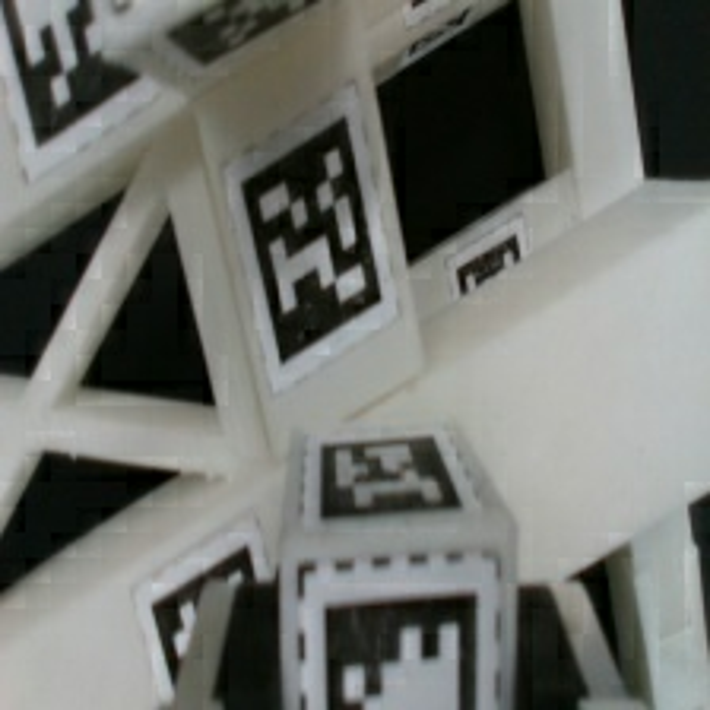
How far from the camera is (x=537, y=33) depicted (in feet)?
0.567

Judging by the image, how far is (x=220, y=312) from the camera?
10.4 cm

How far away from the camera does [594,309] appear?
0.096 metres

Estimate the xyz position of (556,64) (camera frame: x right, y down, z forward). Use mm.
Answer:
(64, -52, 164)

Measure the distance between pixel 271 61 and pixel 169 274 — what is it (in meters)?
0.115

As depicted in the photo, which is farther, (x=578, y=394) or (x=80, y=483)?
(x=80, y=483)

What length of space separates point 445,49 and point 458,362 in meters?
0.106

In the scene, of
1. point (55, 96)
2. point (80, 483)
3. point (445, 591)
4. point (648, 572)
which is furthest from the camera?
point (80, 483)

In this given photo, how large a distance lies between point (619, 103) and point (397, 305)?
0.350 feet

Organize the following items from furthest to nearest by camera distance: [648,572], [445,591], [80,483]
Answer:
[80,483] → [648,572] → [445,591]

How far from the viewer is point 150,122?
9.3 cm

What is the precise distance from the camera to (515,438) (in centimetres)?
9.8

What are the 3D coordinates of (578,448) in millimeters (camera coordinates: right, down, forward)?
(43, 11, 99)

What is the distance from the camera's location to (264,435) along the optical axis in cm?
10.7

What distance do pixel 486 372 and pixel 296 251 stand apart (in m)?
0.039

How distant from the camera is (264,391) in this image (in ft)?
0.321

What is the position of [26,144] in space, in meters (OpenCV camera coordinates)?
(-0.061, -0.021, 0.091)

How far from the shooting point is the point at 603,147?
16.2cm

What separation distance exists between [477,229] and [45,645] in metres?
0.138

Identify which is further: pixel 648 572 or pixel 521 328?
pixel 648 572

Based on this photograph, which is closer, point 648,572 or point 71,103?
point 71,103

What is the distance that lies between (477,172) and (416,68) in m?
0.031

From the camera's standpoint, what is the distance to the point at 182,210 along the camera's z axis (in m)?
0.102
